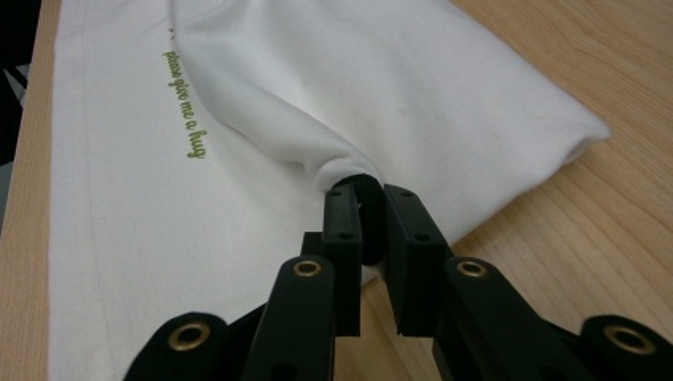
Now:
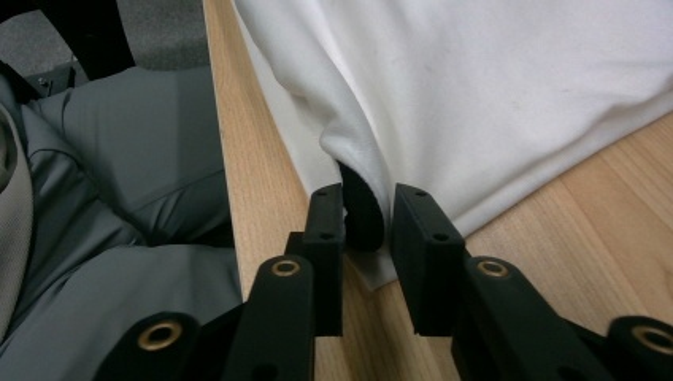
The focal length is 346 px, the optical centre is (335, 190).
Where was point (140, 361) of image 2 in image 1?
on the gripper
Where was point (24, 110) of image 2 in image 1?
out of view
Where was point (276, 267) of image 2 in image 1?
on the gripper
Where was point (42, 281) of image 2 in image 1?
out of view
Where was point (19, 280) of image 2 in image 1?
out of view
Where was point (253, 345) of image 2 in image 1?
on the gripper
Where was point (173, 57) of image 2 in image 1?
hidden
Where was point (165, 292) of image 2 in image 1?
out of view
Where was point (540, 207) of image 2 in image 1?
hidden
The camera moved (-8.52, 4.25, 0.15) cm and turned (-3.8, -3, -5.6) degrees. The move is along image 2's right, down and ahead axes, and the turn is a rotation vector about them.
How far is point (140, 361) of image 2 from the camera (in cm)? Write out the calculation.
Same point in image 1: it moves with the camera, so can't triangulate
Depth ≈ 5.0 cm
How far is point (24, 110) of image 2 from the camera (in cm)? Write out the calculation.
Same point in image 1: out of view, so can't triangulate
Depth ≈ 29.6 cm
